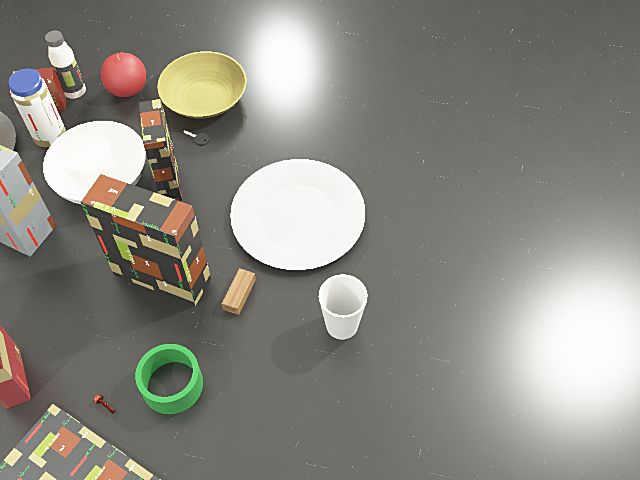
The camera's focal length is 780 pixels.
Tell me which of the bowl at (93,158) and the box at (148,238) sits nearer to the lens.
The box
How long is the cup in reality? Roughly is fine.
10 cm
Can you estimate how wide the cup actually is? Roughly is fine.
7 cm
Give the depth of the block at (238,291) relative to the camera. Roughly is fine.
125 cm
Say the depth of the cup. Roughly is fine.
123 cm
